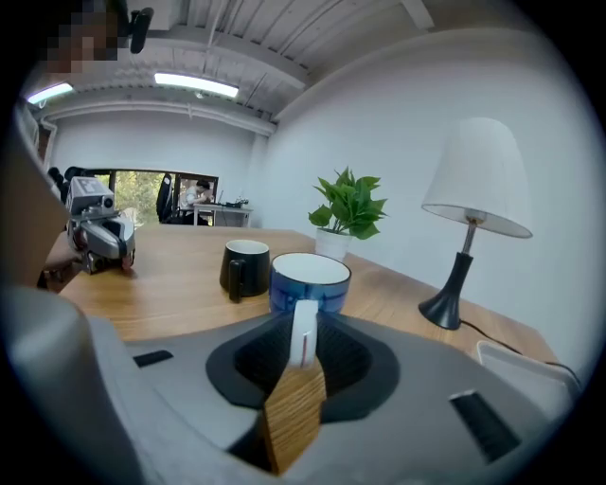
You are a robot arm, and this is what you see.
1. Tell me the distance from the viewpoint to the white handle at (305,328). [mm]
99
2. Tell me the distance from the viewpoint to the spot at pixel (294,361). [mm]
90
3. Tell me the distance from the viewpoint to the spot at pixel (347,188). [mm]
297
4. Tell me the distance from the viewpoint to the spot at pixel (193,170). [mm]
2213
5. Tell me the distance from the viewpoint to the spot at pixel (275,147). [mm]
2273
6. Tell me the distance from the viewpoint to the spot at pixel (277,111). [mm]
2200
